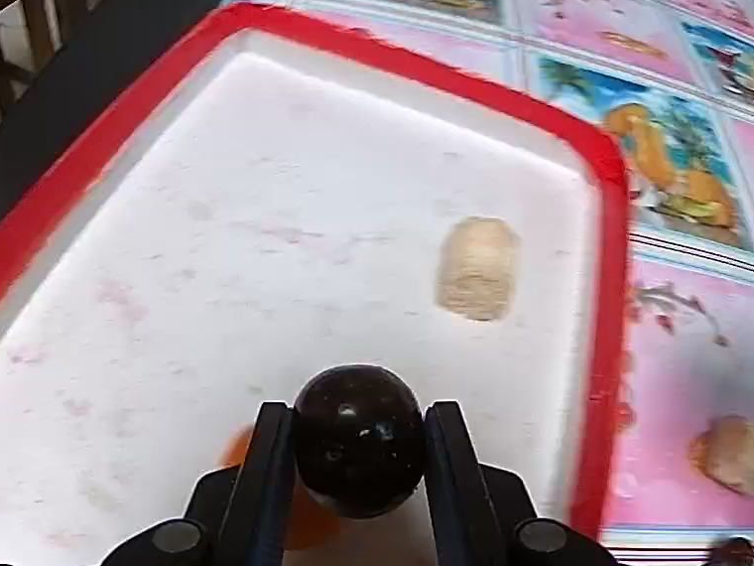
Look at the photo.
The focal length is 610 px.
> To reach the red-edged white tray at (241, 232) from the image centre, should the gripper move towards or away from the image's left edge?
Towards.
> Does a push to the left in the image carry the dark purple round fruit at (357, 416) toward or away from the beige chunk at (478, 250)?
Away from.
> Suppose the red-edged white tray at (241, 232) moved straight down the image without any sideways drift. Would it end up in the left half of the frame?
Yes.
> If the dark purple round fruit at (357, 416) drifted to the right in the image, would it gain clearance from the beige chunk?
No.
> A scan reads the image's pixels row by row starting from the bottom. Which does it reach first, the dark purple round fruit at (357, 416) or the beige chunk?
The dark purple round fruit.
> After turning the picture upside down, would the beige chunk end up nearer the bottom edge than the dark purple round fruit at (357, 416)?
Yes.
